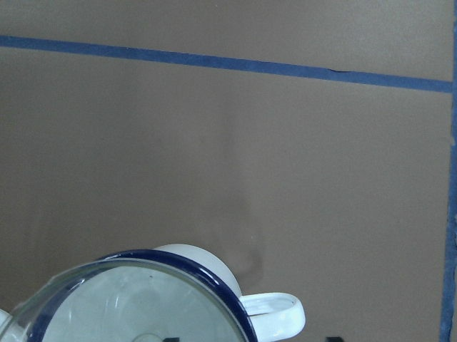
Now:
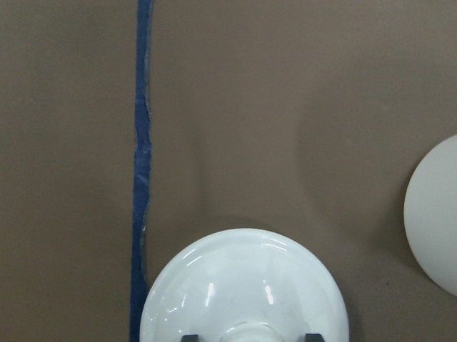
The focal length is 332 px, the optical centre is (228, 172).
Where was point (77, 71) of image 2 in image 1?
out of view
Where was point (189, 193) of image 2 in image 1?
out of view
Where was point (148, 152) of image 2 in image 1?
out of view
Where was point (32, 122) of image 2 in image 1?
out of view
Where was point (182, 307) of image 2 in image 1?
out of view
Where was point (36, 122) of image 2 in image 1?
out of view
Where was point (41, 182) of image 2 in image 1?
out of view
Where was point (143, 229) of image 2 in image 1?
out of view
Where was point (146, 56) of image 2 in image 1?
out of view
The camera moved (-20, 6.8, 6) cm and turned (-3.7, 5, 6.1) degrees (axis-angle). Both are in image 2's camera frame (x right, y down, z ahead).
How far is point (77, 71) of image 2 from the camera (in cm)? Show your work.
Same point in image 1: out of view, so can't triangulate
Depth by eye ≈ 18.6 cm
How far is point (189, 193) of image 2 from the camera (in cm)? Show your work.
Same point in image 1: out of view, so can't triangulate
Depth by eye ≈ 18.6 cm
